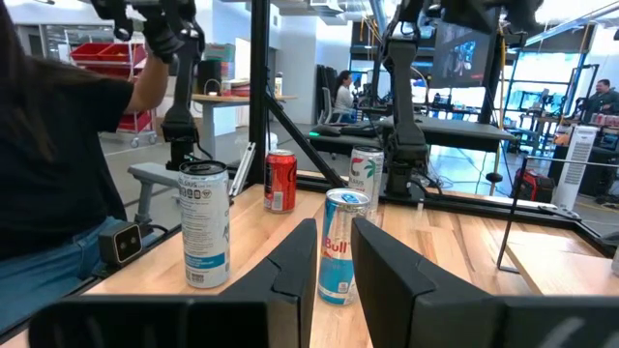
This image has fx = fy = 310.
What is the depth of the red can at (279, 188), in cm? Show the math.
Real span ≈ 12.3 cm
Opposite edges: (279, 212), (281, 150)
Span in the image = √((281 - 279)² + (212 - 150)²) = 62 px
Depth = focal length · real span / span in the image = 310 · 12.3 / 62 = 61.5 cm
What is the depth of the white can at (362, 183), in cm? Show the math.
Real span ≈ 5.7 cm
Opposite edges: (349, 182), (381, 185)
Span in the image = √((381 - 349)² + (185 - 182)²) = 32 px
Depth = focal length · real span / span in the image = 310 · 5.7 / 32 = 55.2 cm
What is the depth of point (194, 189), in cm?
34.4
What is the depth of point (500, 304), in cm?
3.6
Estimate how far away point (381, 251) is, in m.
0.078
